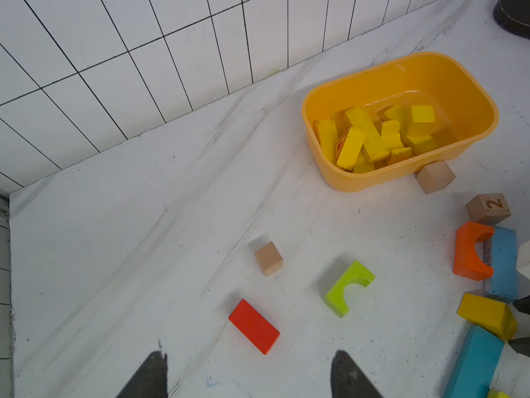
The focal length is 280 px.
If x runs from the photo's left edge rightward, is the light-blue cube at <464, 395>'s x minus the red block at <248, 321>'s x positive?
Yes.

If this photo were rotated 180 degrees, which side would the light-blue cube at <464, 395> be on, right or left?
Left.

